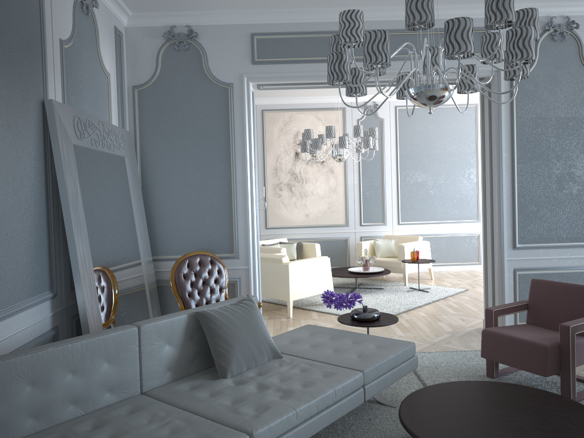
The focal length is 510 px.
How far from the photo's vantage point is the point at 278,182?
7810mm

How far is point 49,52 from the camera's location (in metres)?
2.74

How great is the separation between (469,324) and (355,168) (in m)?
3.63

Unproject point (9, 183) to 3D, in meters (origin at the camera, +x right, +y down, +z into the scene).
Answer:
(-1.29, -0.12, 2.31)

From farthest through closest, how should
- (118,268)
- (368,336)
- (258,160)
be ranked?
1. (258,160)
2. (118,268)
3. (368,336)

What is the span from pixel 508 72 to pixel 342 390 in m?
1.72

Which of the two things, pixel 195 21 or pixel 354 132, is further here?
pixel 354 132

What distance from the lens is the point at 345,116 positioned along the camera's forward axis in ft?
25.6

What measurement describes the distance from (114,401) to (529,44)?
92.3 inches

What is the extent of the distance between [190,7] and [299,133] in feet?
13.0

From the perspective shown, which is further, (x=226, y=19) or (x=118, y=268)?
(x=226, y=19)

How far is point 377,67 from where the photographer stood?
2.16 meters

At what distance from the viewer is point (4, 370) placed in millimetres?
1861

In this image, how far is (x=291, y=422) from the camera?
205 cm

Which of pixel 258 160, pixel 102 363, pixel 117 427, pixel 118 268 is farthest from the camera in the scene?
pixel 258 160

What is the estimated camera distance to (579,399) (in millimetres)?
2908

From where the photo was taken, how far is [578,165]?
4207 mm

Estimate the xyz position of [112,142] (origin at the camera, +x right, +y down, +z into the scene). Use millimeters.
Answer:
(-1253, -473, 3522)

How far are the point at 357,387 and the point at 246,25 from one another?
9.79ft

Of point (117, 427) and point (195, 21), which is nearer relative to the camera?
point (117, 427)

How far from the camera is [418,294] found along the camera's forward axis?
6092 millimetres

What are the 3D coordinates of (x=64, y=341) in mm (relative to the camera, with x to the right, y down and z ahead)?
(-933, 539, 2070)

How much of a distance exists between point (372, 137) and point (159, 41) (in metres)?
3.01
